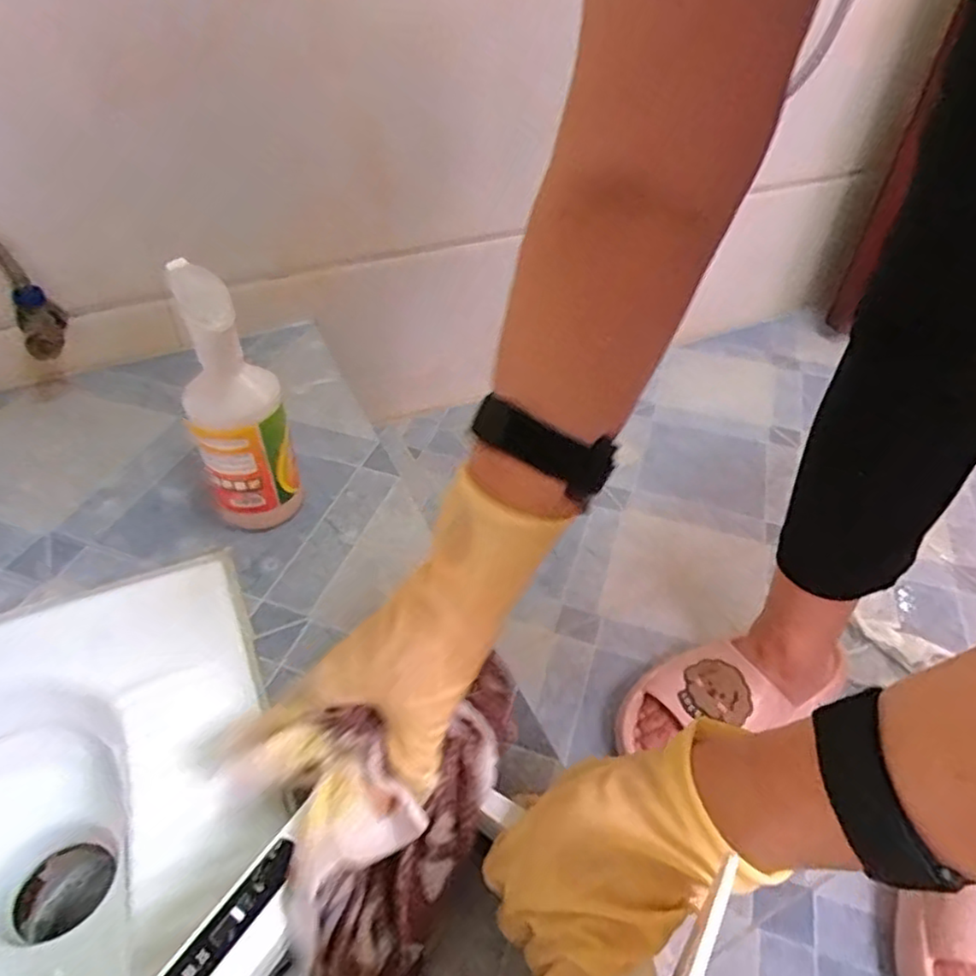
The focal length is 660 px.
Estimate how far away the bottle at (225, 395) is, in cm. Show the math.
Edge pixels: (204, 267), (260, 531)
Physical size ≈ 21.3 cm
Size in pixels = √((260 - 204)² + (531 - 267)²) = 270 px
Distance from the camera = focal length · physical size / size in pixels = 660 · 21.3 / 270 = 52.1 cm
